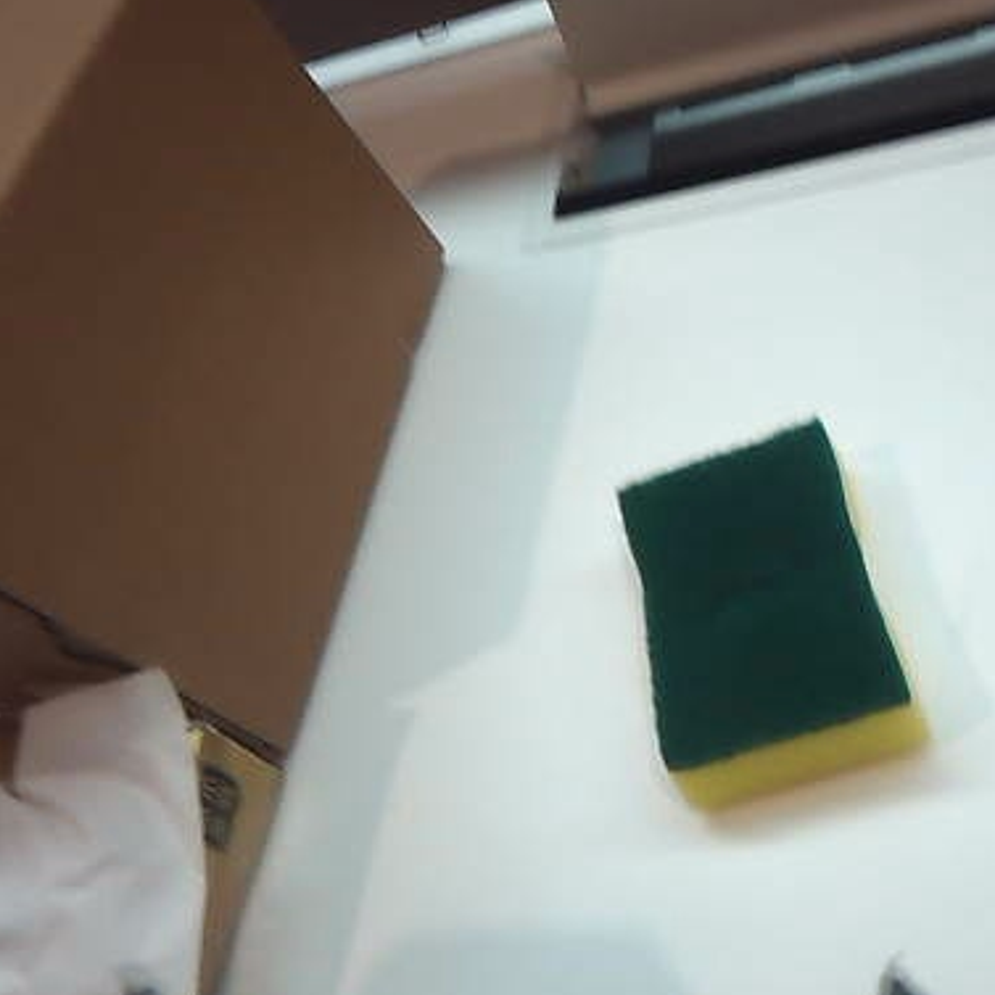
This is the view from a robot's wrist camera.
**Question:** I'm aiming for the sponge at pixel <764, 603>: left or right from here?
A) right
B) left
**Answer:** A

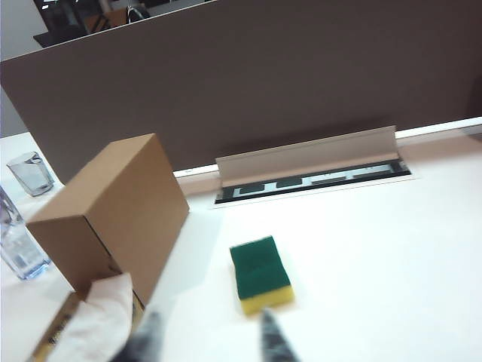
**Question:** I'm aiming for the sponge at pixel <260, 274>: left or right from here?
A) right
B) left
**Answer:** A

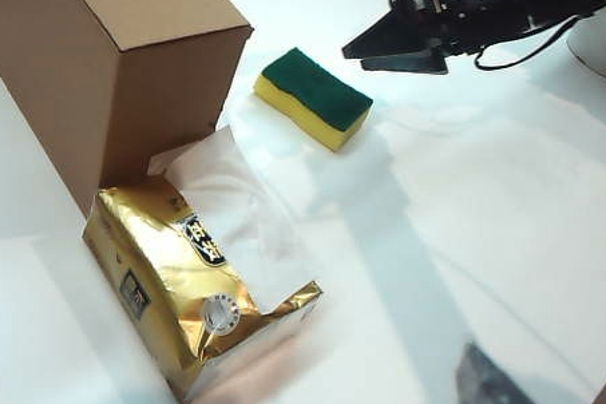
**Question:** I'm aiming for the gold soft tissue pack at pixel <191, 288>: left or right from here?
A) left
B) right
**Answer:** A

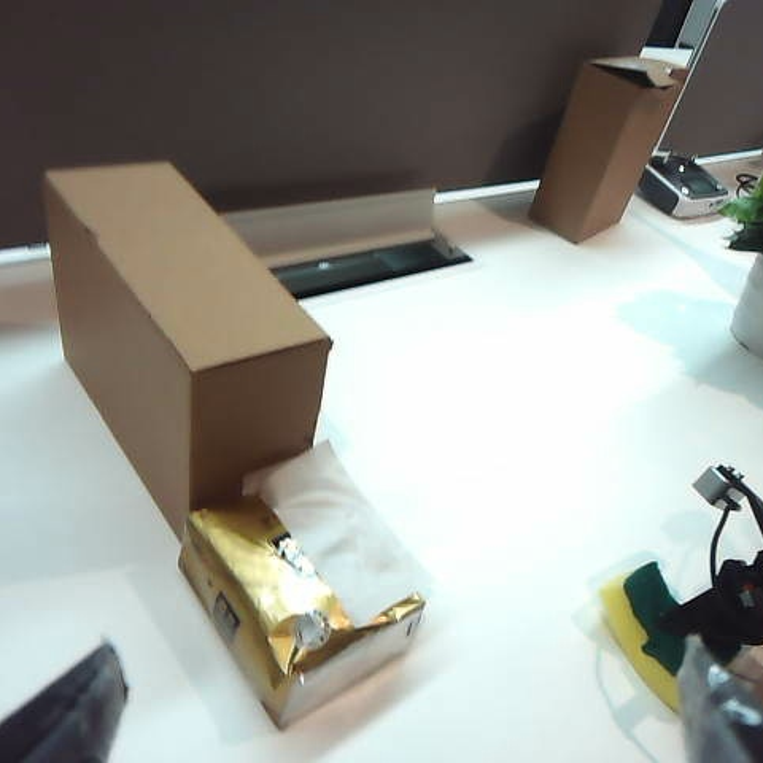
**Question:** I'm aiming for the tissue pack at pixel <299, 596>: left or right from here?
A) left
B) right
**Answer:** A

